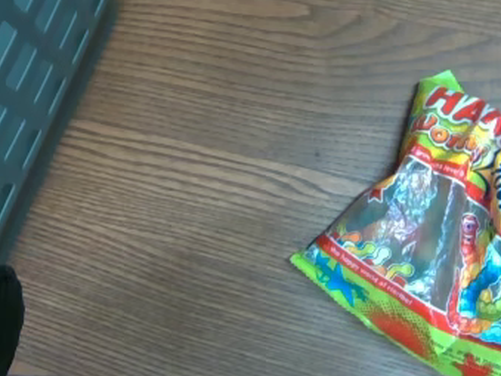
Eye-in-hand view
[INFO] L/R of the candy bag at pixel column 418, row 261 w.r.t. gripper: right
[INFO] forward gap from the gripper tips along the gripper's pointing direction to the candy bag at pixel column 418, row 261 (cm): 13.5
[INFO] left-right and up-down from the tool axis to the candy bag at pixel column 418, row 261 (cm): 8.4 to the right; 11.3 down
